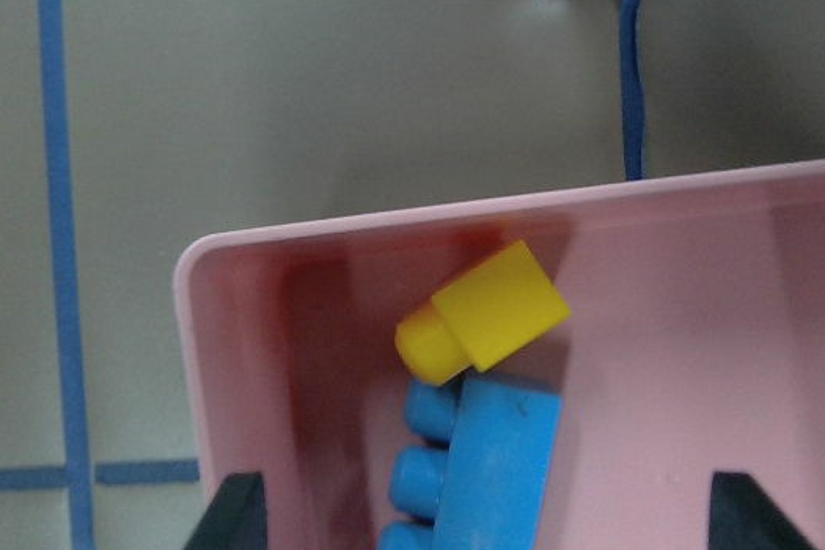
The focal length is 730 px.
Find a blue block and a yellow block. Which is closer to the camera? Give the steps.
Blue block: at (480, 487), depth ≈ 27.5 cm
Yellow block: at (503, 302), depth ≈ 24.8 cm
Depths: 24.8 < 27.5
Answer: yellow block
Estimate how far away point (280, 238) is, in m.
0.210
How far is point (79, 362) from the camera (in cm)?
31.2
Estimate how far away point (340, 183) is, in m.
0.315
